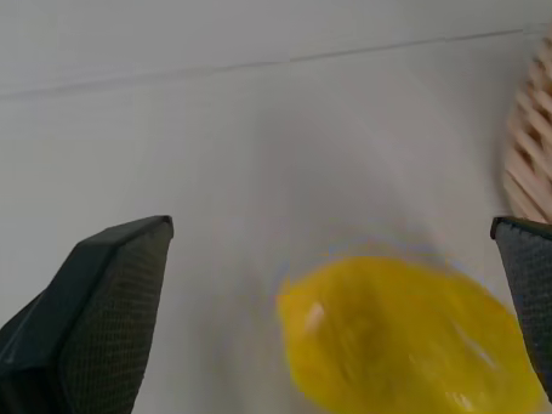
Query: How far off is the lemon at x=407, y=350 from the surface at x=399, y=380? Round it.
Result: 1cm
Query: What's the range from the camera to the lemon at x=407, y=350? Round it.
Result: 14cm
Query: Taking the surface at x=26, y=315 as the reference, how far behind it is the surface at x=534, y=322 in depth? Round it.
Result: 2cm
